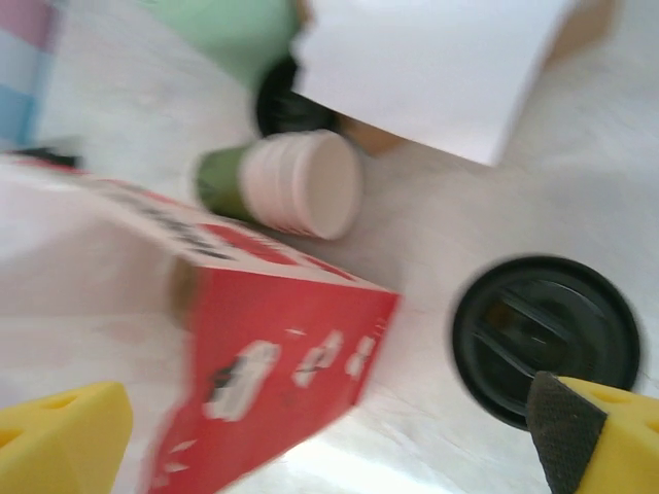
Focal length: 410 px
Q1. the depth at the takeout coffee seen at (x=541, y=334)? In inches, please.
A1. 7.6 inches

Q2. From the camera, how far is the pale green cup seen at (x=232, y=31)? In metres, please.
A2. 0.353 metres

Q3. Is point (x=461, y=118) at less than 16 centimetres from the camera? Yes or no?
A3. No

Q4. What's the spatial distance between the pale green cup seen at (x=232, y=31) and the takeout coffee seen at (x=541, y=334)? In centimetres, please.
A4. 33.8 centimetres

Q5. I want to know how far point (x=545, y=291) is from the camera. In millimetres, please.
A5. 196 millimetres

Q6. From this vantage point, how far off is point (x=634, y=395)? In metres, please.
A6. 0.078 metres

